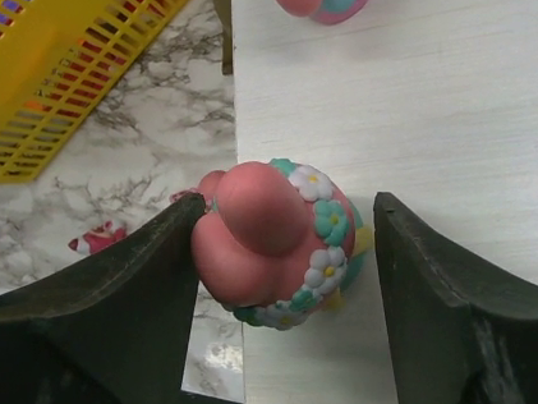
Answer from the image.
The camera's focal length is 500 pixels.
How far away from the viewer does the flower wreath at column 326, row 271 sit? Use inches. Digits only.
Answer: 5.2
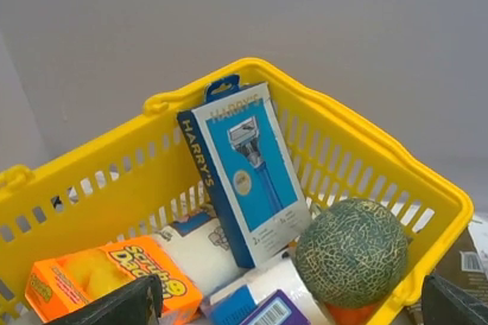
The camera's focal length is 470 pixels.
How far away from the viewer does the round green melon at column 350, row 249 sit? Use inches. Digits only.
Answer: 17.9
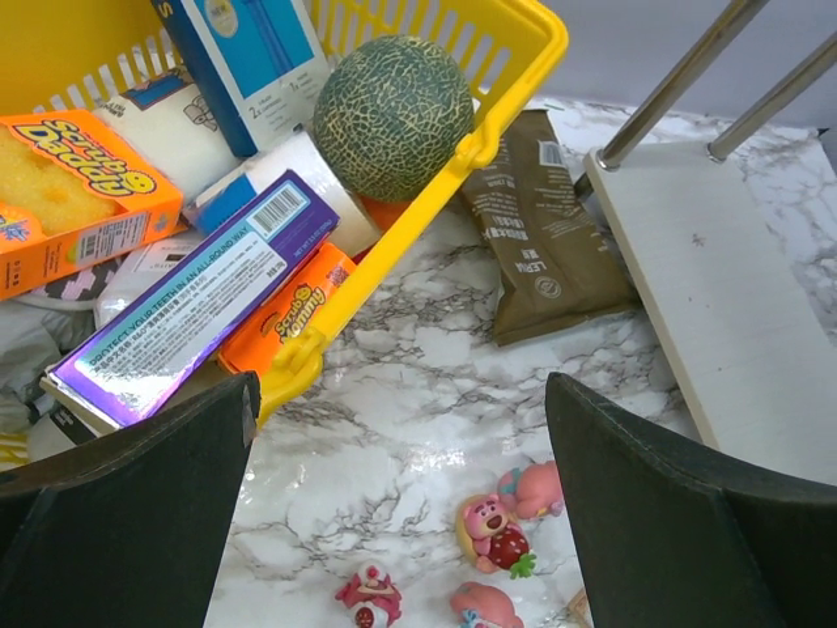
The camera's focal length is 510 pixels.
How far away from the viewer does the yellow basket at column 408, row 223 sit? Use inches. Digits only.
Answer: 10.5
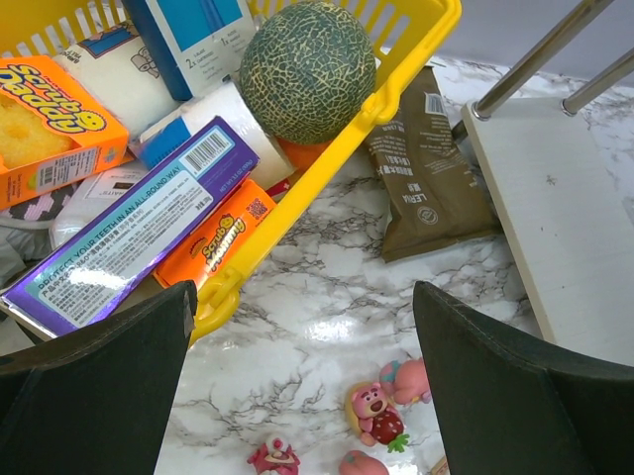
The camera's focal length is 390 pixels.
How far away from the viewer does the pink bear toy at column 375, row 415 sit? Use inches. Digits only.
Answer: 15.4
